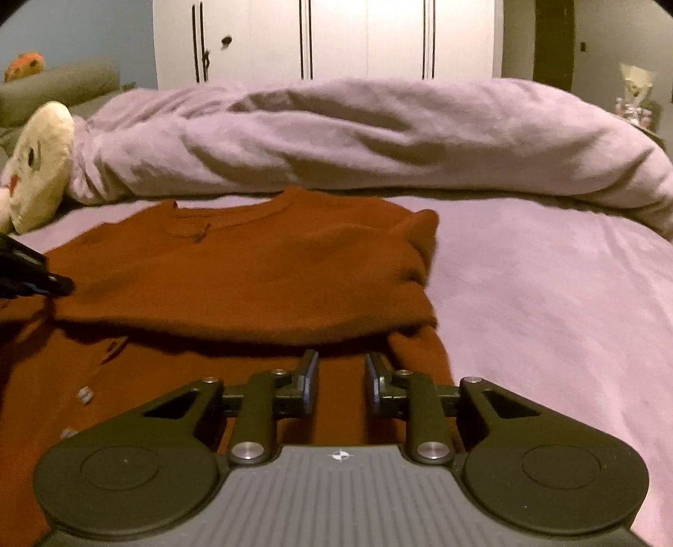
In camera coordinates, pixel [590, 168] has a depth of 33.4 centimetres.
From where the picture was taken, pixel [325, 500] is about 4.4 centimetres away.
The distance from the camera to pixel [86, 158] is 45.2 centimetres.
